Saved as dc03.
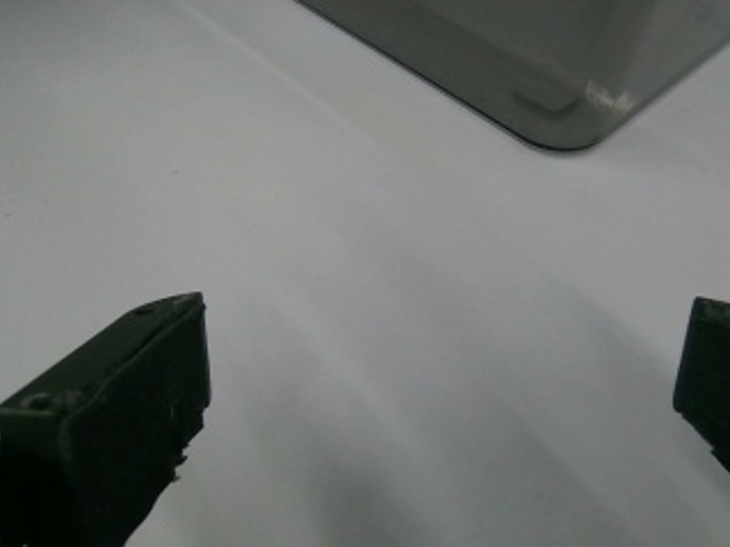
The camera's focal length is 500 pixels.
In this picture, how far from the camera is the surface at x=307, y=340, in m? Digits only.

0.142

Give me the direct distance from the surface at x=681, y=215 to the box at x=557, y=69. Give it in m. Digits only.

0.085

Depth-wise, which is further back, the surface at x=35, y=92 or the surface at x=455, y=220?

surface at x=35, y=92

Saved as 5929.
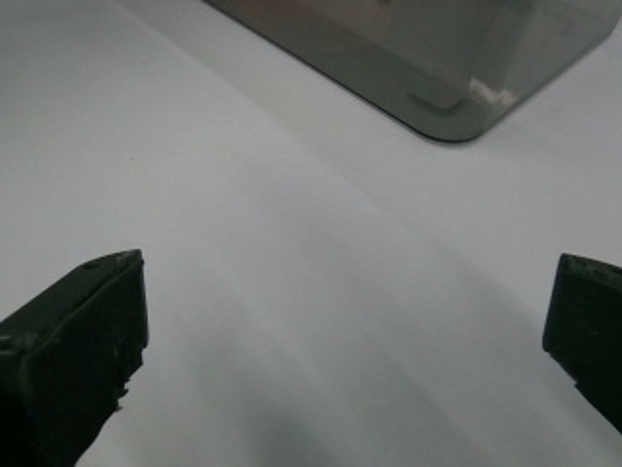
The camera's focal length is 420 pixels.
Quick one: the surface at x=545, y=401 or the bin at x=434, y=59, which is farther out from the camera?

bin at x=434, y=59

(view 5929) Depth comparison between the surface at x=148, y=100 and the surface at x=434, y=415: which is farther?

surface at x=148, y=100

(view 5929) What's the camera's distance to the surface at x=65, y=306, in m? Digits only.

0.066

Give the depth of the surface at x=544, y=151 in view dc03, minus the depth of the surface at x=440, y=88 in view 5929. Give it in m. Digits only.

-0.032

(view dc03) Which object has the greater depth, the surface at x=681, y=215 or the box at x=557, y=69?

box at x=557, y=69

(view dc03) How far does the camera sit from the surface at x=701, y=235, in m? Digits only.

0.155

